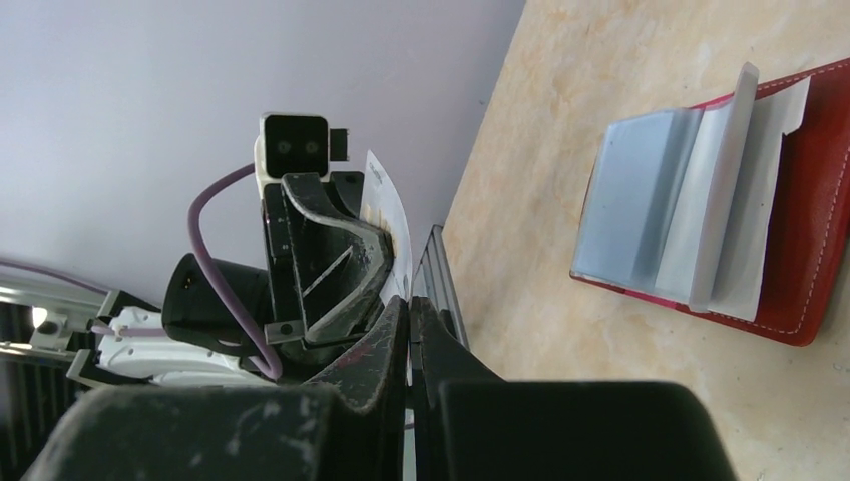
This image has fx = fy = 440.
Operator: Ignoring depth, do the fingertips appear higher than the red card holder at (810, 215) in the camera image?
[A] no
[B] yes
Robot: A
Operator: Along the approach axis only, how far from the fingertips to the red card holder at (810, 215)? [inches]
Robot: 1 in.
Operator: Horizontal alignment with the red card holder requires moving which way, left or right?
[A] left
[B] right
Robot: B
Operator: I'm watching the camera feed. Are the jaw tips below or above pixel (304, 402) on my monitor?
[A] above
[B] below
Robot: A
